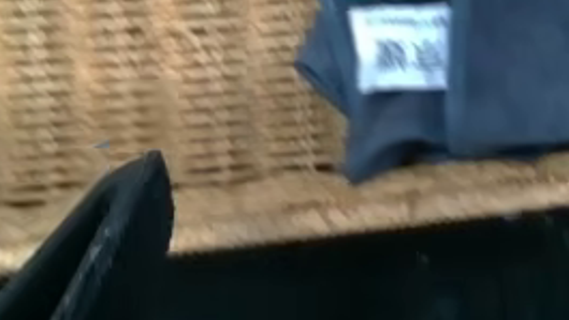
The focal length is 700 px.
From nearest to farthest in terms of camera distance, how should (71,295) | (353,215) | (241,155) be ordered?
1. (71,295)
2. (353,215)
3. (241,155)

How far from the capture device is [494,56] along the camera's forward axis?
202 mm

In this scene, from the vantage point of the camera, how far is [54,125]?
245 mm

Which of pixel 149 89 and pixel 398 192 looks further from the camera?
pixel 149 89

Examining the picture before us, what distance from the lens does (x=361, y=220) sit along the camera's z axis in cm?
19.1

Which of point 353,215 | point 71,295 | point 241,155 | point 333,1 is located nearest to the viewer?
point 71,295

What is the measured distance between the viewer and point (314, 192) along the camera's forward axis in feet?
0.70

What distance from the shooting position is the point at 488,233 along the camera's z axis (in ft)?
0.86

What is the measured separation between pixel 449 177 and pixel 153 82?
4.20 inches

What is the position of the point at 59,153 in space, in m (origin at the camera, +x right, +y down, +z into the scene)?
(-0.075, -0.002, 0.246)

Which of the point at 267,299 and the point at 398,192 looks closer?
the point at 398,192

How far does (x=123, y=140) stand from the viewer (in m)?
0.25

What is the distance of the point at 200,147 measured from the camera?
24.7 cm

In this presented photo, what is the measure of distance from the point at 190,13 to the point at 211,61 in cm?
1.7

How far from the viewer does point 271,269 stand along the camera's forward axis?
0.26 m

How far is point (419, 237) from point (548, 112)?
79 millimetres

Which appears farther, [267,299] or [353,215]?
[267,299]

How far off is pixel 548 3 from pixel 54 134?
16.6 cm

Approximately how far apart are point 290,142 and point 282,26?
4.0 centimetres

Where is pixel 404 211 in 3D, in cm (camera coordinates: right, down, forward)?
(3.4, 1.4, 18.9)

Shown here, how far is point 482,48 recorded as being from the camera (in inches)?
7.96

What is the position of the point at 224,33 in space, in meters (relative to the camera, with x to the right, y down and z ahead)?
(-0.020, -0.043, 0.245)

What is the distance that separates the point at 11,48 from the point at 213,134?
7.1 cm
